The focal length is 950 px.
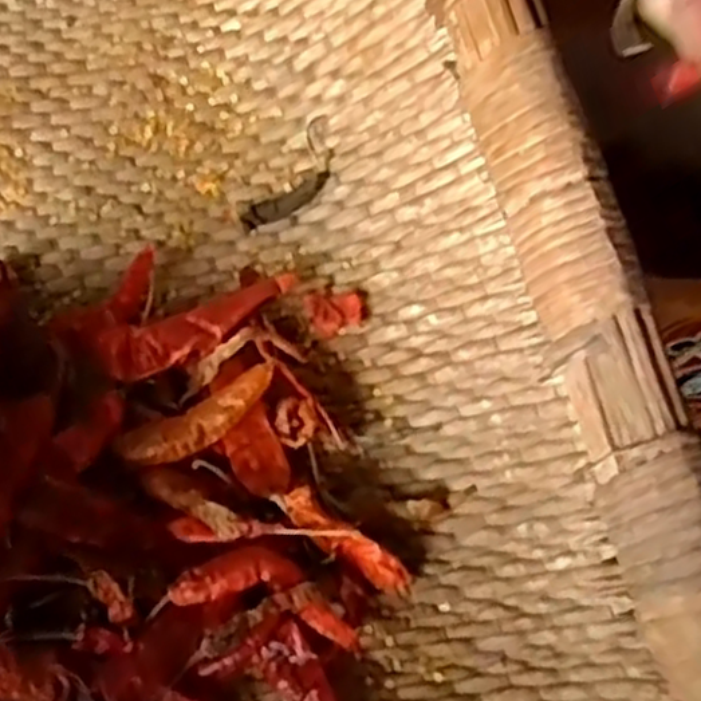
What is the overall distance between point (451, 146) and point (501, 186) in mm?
39

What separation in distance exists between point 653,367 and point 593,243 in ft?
0.17

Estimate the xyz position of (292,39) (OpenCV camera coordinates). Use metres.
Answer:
(-0.028, -0.152, 0.473)

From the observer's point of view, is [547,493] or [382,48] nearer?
[547,493]

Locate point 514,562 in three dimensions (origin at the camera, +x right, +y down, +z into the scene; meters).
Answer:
(0.063, 0.081, 0.364)

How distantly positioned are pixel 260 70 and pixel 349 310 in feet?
0.47

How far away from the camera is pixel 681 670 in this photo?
12.61 inches

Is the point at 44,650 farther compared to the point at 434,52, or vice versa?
the point at 434,52

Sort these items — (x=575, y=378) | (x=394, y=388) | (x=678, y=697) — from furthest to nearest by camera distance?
(x=394, y=388), (x=575, y=378), (x=678, y=697)

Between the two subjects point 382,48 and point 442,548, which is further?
point 382,48

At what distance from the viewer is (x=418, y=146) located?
0.42 m

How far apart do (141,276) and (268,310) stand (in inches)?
2.24

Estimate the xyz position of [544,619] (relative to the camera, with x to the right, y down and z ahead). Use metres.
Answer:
(0.072, 0.100, 0.351)

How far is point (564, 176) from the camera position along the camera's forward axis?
0.37 meters

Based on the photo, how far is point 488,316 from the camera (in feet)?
1.27

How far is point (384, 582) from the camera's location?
1.166 feet

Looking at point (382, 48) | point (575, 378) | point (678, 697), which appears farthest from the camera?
point (382, 48)

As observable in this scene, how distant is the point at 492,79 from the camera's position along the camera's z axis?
15.22 inches

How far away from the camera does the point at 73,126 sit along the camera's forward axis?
0.46 metres

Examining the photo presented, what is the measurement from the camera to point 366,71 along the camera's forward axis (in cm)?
44.6

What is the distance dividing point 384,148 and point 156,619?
227mm

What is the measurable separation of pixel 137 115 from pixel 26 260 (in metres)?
0.10

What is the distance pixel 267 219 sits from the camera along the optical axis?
17.26 inches
